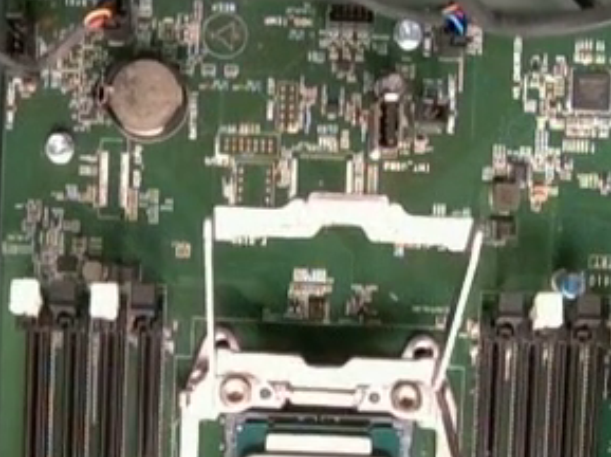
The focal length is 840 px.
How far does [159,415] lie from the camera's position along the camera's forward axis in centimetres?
22.9

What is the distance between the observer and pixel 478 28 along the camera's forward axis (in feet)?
0.767

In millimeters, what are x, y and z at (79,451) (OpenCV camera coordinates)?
(-62, 61, 226)

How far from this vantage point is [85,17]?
230 mm

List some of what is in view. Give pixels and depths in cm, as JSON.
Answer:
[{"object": "cover", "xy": [341, 223], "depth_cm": 23.0}]

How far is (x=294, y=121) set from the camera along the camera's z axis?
0.232 meters

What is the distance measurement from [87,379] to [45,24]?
3.88 inches

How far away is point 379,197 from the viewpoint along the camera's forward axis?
228mm

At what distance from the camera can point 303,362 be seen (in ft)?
0.715

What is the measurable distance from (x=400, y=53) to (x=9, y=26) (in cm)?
10.6

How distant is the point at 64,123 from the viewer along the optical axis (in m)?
0.231

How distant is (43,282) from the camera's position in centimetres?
22.9

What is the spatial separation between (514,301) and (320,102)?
2.96 inches

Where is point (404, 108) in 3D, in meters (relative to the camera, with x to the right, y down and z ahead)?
(0.027, -0.032, 0.229)

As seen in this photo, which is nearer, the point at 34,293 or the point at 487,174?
the point at 34,293

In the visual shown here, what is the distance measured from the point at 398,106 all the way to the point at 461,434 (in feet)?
0.300
